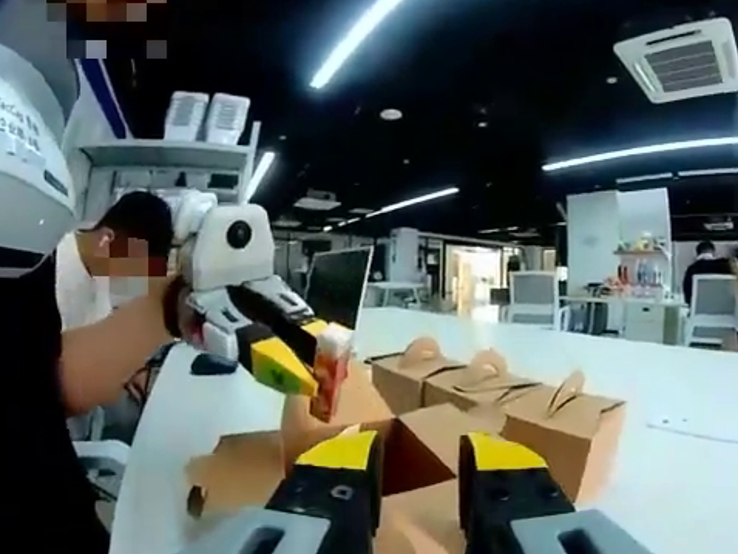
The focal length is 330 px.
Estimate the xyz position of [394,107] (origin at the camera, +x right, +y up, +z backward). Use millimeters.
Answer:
(206, 1719, -2980)

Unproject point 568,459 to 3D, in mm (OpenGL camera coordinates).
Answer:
(143, -138, -181)

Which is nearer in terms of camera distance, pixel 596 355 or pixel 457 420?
pixel 457 420

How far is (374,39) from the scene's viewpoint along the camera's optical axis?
77.48 inches

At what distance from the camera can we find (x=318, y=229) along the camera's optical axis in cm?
584.1

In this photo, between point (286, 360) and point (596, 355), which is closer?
point (286, 360)

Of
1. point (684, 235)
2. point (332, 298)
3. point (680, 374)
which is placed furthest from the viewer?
point (684, 235)

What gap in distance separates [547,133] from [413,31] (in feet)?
6.576

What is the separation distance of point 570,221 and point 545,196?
0.593 metres

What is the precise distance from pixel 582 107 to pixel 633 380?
294.1 cm

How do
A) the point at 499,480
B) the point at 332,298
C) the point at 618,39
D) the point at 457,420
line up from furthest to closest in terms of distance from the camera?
the point at 618,39
the point at 332,298
the point at 457,420
the point at 499,480

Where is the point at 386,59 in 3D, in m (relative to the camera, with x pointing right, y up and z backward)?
(0.075, 1.761, -2.217)

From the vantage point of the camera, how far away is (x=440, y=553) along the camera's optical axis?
3.55 inches

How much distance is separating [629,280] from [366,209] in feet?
13.205

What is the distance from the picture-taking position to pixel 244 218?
0.816 ft

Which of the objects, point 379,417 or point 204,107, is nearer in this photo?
point 379,417

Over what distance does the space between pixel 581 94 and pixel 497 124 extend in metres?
1.041

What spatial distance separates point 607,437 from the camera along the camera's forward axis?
18.4 cm

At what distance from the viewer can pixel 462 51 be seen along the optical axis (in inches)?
77.78

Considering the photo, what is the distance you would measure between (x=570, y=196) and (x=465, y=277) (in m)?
2.214

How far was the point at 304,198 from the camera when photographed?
18.379 ft

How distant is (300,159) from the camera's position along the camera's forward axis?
4.406 m

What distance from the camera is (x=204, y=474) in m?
0.150
